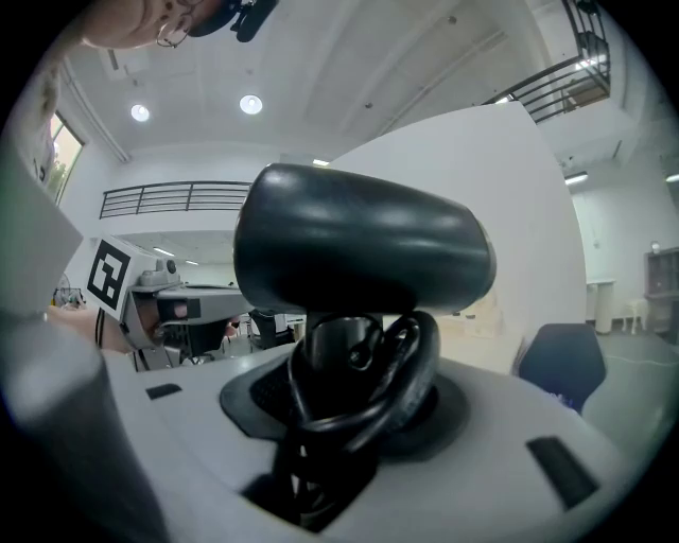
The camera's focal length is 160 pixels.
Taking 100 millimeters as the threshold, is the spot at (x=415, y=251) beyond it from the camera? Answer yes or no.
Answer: no
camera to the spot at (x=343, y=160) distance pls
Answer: Estimated at 2055 millimeters.
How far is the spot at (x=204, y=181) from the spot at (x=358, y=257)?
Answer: I get 4435 millimeters.
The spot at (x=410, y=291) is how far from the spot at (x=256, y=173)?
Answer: My estimate is 4632 millimeters.
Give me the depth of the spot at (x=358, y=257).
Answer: Depth: 69 millimeters.
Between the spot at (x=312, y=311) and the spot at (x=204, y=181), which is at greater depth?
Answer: the spot at (x=204, y=181)
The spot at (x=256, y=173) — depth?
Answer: It's about 3398 millimeters away.
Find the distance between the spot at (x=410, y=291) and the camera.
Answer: The camera is 79 millimeters from the spot at (x=410, y=291).
